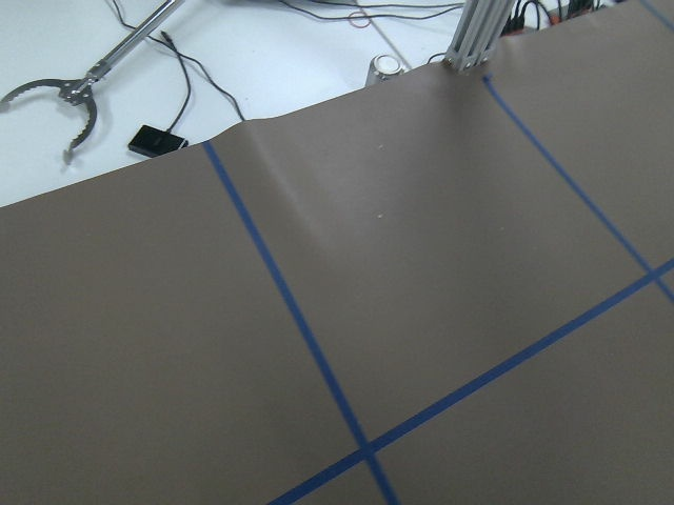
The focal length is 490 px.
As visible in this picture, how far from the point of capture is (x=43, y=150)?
68.5 centimetres

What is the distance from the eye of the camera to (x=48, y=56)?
768 millimetres

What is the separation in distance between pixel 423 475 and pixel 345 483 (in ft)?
0.237

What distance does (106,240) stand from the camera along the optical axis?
521 millimetres

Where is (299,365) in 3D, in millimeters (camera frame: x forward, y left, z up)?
(481, 37, -109)

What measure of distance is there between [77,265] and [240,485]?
27.6 centimetres

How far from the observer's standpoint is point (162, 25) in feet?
2.735

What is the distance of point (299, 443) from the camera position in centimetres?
44.7

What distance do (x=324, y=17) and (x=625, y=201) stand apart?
1.957ft

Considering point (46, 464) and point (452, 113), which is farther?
point (452, 113)

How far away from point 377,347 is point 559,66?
1.775ft

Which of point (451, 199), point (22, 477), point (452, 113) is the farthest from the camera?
point (452, 113)

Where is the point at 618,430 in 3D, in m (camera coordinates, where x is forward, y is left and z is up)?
(0.488, -0.282, -0.177)

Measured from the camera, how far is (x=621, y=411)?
497 mm

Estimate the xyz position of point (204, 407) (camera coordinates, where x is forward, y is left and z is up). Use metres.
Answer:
(0.452, 0.122, -0.142)

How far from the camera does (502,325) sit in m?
0.528

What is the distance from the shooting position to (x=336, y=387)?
47.6 cm

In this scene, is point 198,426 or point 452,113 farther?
point 452,113

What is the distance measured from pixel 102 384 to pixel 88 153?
1.249 ft

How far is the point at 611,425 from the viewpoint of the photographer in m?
0.489

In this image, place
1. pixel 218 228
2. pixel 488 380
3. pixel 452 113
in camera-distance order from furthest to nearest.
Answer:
pixel 452 113 > pixel 218 228 > pixel 488 380

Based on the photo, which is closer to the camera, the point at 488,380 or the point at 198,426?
the point at 198,426

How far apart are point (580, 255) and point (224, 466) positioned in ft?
1.504
